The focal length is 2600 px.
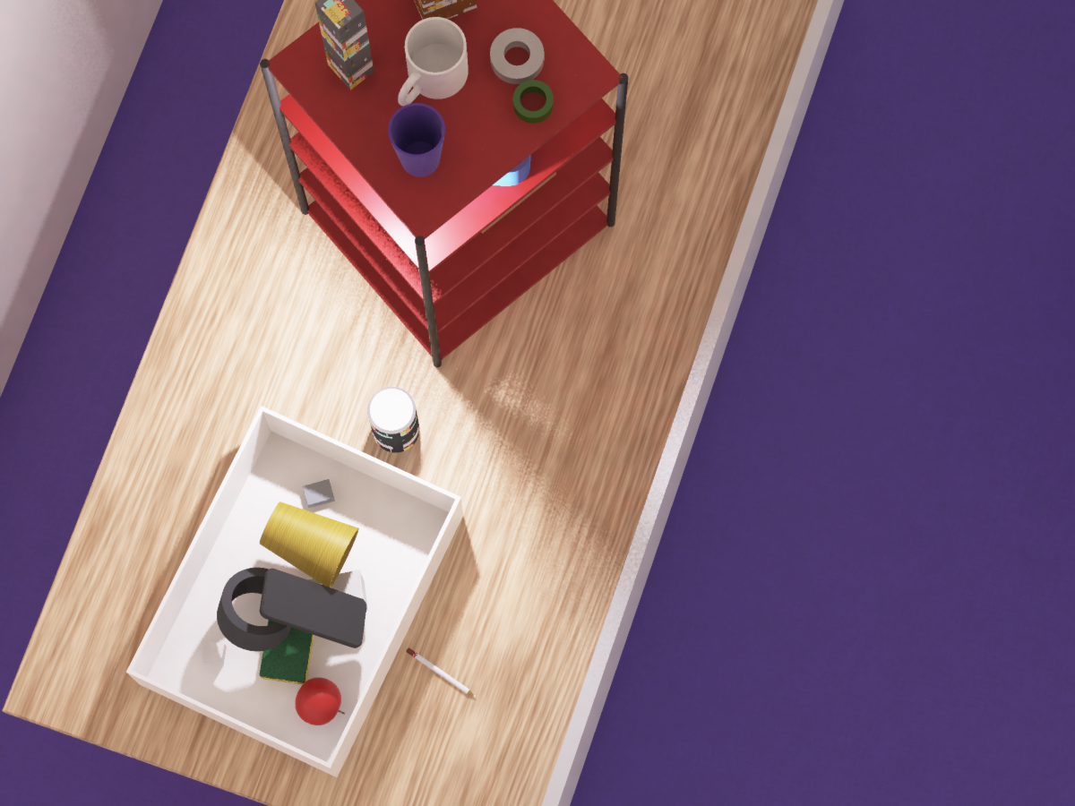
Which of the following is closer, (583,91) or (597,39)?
(583,91)

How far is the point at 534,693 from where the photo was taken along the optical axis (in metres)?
3.546

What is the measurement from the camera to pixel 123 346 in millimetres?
4309

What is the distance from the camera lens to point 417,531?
11.805ft

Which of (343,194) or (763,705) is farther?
(763,705)

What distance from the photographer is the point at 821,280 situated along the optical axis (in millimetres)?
4336

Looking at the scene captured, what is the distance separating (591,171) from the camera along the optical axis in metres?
3.424

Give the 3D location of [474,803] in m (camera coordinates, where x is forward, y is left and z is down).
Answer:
(3.510, 0.085, 0.542)

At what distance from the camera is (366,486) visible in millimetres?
3614

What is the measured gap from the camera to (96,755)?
414.4 centimetres

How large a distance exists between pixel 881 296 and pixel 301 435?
1201 millimetres

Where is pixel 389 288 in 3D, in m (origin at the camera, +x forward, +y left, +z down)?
(3.676, 0.210, -0.162)

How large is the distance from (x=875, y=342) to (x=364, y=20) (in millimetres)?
1554

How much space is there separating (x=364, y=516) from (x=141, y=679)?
0.390 m

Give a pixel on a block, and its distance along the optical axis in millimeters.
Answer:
[318,493], 3591 millimeters

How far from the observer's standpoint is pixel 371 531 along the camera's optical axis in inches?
141.66

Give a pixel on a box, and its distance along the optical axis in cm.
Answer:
(345, 39), 300.8 cm

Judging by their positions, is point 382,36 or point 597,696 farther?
point 597,696

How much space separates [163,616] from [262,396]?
1.177 ft
